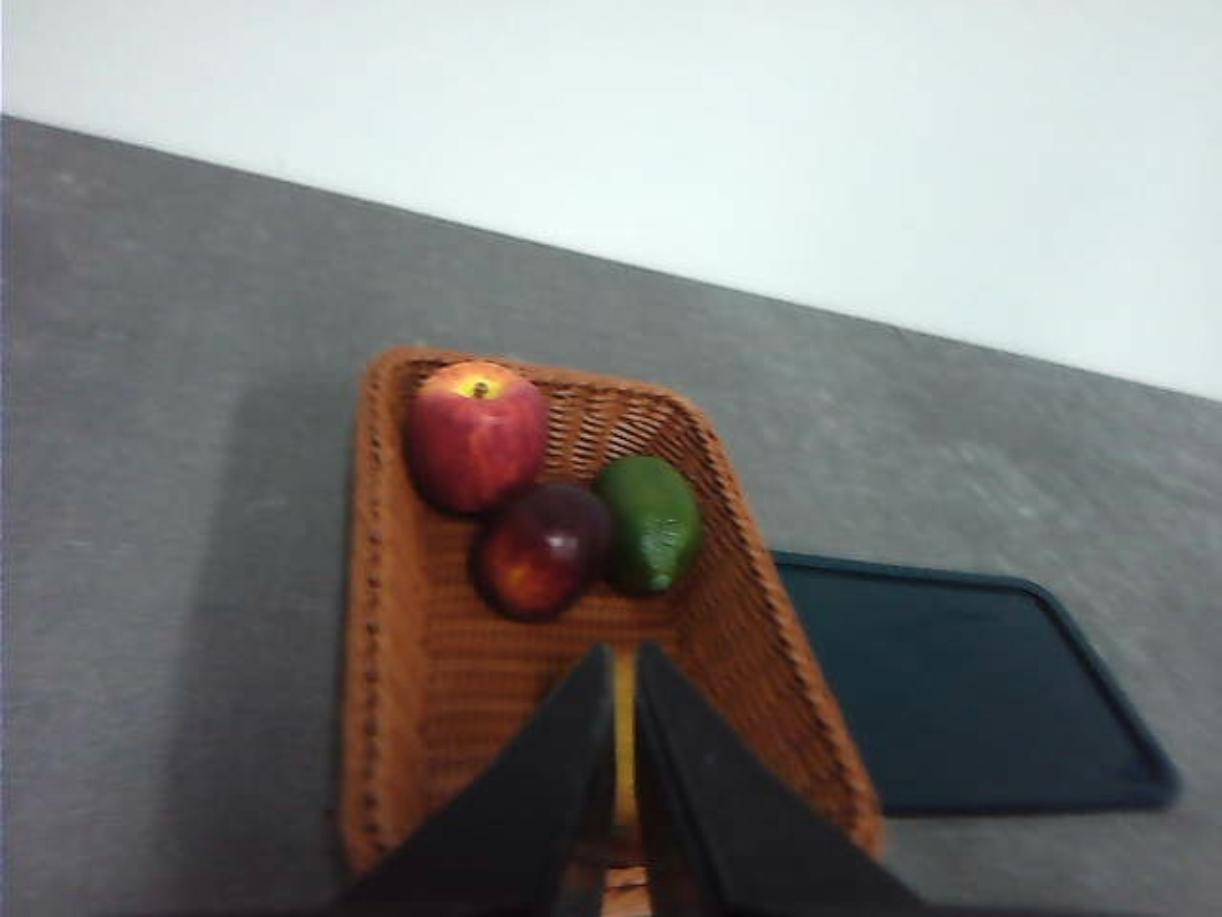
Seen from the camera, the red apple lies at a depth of 404 millimeters.
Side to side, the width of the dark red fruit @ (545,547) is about 67 millimeters.
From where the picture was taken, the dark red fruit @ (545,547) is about 376 millimeters away.
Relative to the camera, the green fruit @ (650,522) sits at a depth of 418 millimeters.
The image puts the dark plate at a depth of 496 millimeters.
